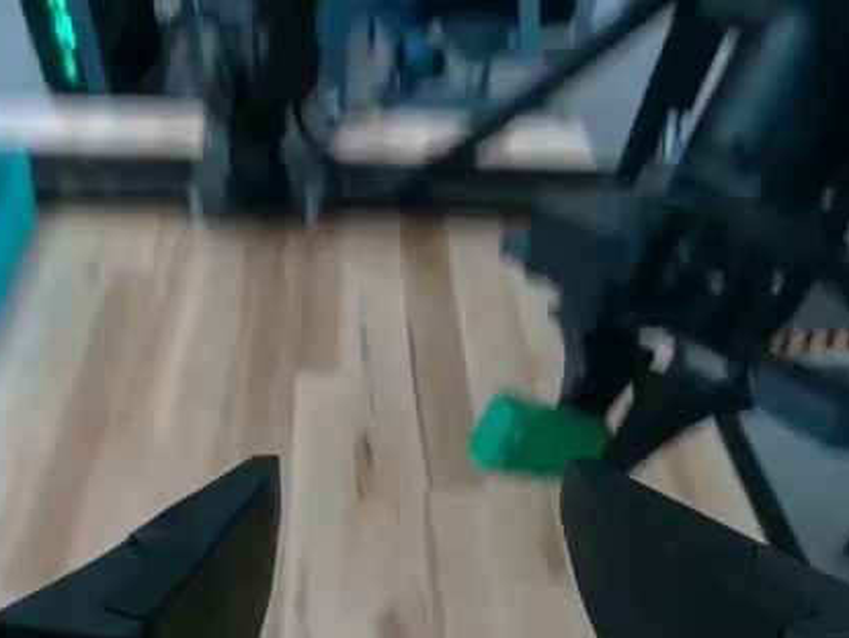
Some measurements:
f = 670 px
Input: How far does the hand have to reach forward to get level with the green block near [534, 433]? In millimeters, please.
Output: 177 mm
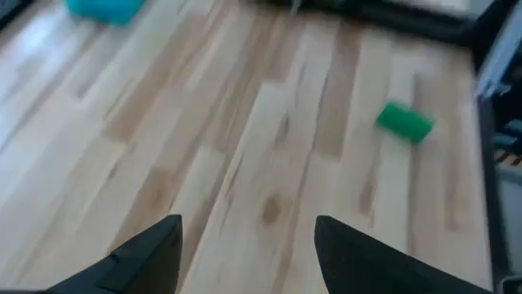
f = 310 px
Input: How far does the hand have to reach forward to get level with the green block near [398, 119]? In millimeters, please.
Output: 321 mm
